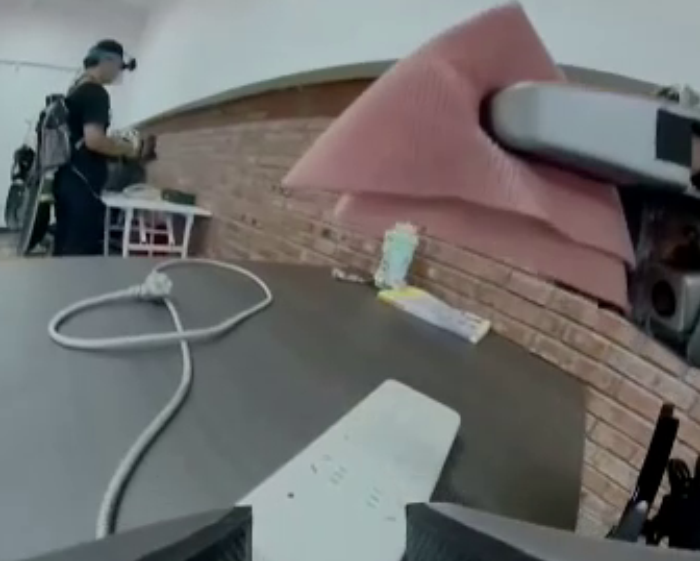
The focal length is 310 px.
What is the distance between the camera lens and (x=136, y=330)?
0.321m

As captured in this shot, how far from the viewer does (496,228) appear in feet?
0.454

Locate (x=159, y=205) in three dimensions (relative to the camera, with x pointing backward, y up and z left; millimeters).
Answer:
(-1775, 505, 1151)

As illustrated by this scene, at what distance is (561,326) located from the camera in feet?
2.281

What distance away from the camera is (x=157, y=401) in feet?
0.729

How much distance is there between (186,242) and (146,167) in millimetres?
1858

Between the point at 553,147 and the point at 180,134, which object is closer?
the point at 553,147

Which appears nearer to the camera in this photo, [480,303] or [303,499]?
[303,499]

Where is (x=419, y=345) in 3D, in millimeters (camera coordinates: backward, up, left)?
(-550, -113, -127)

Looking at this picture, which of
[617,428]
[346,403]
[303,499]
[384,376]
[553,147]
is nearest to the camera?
[553,147]

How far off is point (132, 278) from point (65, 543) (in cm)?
47.0

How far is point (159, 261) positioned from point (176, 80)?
2447 mm

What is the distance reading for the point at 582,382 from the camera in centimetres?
63.4

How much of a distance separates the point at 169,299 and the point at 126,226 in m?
1.526

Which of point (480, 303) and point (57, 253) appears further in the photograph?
point (57, 253)

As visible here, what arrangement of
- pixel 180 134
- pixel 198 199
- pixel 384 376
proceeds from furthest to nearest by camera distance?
pixel 180 134
pixel 198 199
pixel 384 376

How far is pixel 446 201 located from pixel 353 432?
0.172 metres

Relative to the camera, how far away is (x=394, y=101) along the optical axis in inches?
5.39

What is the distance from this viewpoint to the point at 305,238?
134.6 cm

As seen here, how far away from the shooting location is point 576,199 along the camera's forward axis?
13.0cm

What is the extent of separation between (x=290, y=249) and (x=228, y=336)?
1.053 metres

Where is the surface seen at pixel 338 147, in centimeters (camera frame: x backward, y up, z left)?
(-14.4, 6.1, 0.5)

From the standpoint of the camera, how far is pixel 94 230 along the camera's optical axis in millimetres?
1608
